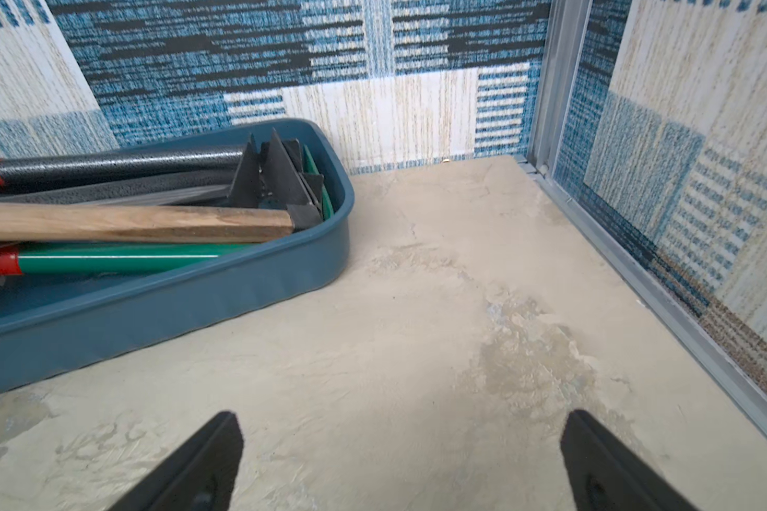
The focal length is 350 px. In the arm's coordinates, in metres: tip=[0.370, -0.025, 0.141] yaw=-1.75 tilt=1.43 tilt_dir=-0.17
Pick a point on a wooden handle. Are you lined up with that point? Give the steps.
Wooden handle: at (94, 222)
Where the gripper would land if lowered vertically: below the picture
Gap right in the picture ≈ -0.212 m
Gap up in the picture ≈ 0.152 m
Picture right, in the arm's axes = (cos(yaw), sin(yaw)) = (cos(-1.75), sin(-1.75)) = (-0.178, -0.984)
Picture up, in the arm's axes = (-sin(yaw), cos(yaw)) = (0.984, -0.178)
Move = gap right * picture right + gap up * picture up = -0.212 * (-0.178, -0.984) + 0.152 * (0.984, -0.178) = (0.187, 0.182) m
Goal = tip + move = (0.370, -0.025) + (0.187, 0.182) = (0.557, 0.157) m
Distance to move = sqrt(0.187^2 + 0.182^2) = 0.261 m
Lined up (within 0.02 m)? 0.261 >= 0.02, so no
